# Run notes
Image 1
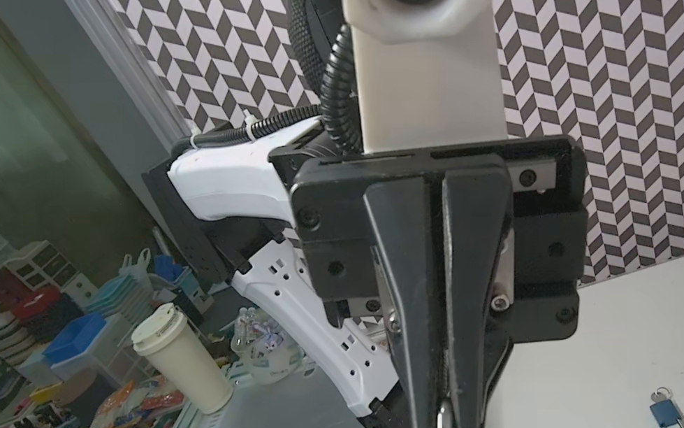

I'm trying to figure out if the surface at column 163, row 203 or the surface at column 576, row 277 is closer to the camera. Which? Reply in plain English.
The closer one is the surface at column 576, row 277.
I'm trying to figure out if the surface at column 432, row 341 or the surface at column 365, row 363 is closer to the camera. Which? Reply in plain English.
It looks like the surface at column 432, row 341 is nearer.
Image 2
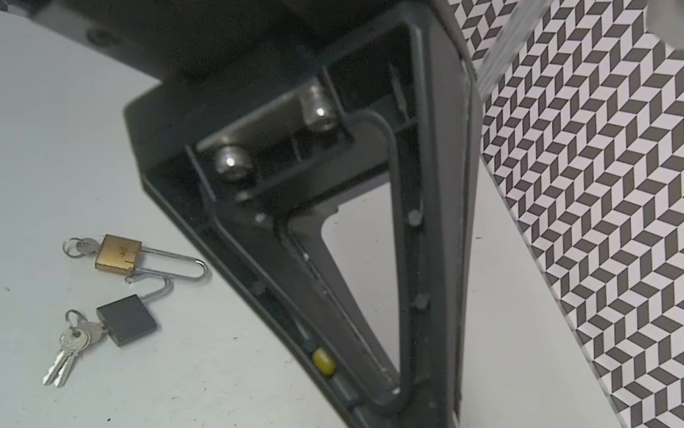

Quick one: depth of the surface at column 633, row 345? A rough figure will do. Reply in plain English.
Roughly 56 cm.
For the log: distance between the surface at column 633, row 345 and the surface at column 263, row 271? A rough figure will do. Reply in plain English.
~63 cm
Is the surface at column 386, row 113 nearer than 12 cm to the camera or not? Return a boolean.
True
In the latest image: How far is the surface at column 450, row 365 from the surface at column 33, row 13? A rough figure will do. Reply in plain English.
approx 9 cm
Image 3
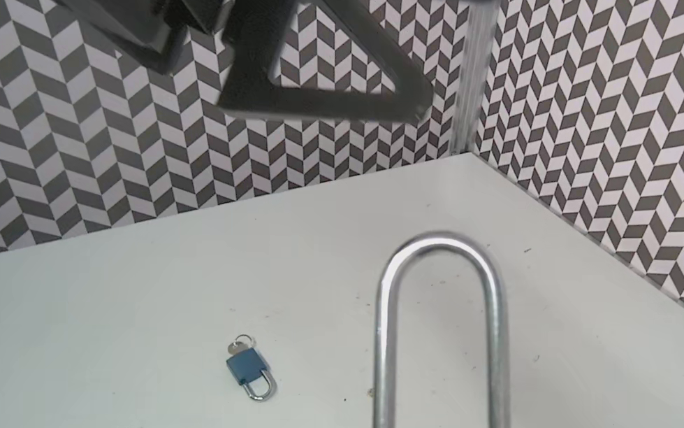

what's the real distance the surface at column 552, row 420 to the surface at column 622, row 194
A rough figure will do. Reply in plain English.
Estimated: 33 cm.
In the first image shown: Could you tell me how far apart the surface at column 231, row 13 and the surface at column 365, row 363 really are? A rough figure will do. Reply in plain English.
Somewhere around 45 cm.
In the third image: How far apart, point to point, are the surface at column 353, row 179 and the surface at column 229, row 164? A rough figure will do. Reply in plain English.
About 17 cm.
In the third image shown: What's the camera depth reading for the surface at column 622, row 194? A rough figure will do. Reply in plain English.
Maybe 56 cm.
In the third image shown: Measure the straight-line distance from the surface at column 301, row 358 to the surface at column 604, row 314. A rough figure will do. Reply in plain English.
My estimate is 33 cm.
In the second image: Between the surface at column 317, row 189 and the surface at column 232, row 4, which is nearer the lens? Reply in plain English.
It looks like the surface at column 232, row 4 is nearer.
